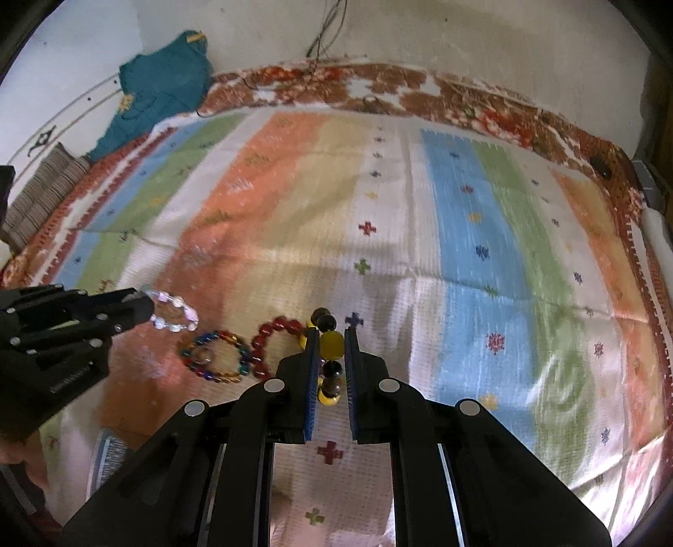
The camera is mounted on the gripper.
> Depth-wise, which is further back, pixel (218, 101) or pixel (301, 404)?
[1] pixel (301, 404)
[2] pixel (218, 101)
[2]
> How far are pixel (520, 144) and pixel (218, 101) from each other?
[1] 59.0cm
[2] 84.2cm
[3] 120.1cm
[2]
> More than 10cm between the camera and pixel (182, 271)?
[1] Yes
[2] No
[1]
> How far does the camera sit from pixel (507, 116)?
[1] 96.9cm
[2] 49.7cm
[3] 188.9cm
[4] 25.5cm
[2]
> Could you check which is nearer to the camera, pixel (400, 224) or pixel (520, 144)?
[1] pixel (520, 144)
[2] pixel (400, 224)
[2]
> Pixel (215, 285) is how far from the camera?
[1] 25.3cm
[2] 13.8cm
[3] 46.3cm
[1]
